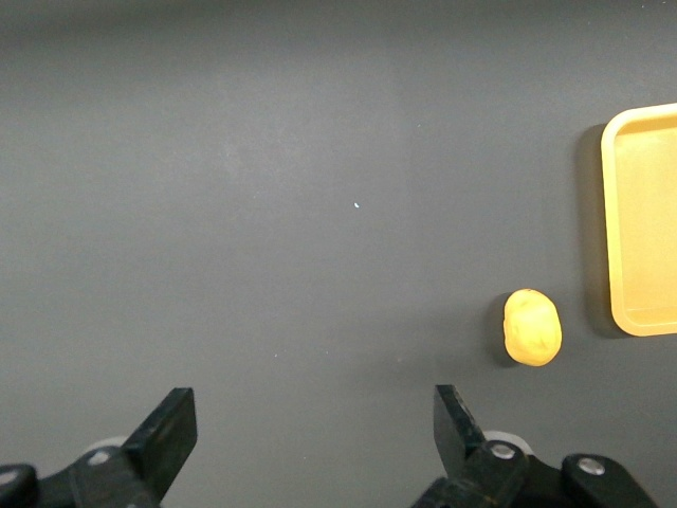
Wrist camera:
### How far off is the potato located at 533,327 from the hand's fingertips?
My estimate: 375 mm.

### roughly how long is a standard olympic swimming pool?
50 metres

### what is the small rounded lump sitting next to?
it's next to the yellow tray, on the grey surface.

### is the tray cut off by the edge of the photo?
yes, on the right side

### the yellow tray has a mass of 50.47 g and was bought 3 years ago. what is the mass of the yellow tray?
the yellow tray has a mass of 50.47 g.

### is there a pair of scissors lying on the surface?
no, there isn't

